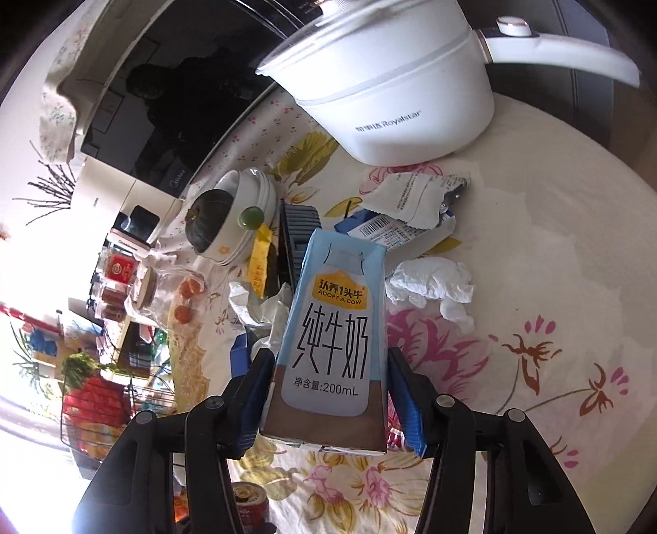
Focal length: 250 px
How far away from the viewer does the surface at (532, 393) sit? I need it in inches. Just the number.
5
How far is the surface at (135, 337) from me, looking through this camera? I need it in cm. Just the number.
84
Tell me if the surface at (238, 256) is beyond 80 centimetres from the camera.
No.
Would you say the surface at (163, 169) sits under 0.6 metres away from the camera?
Yes.
